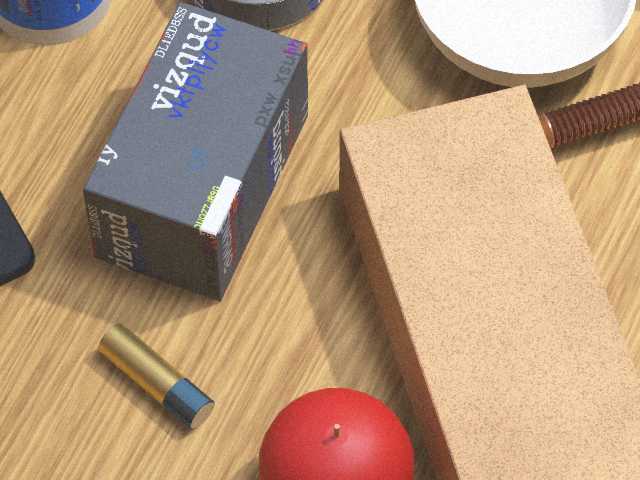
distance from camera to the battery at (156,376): 1.20m
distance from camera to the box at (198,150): 1.20m
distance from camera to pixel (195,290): 1.24m
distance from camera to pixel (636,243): 1.26m
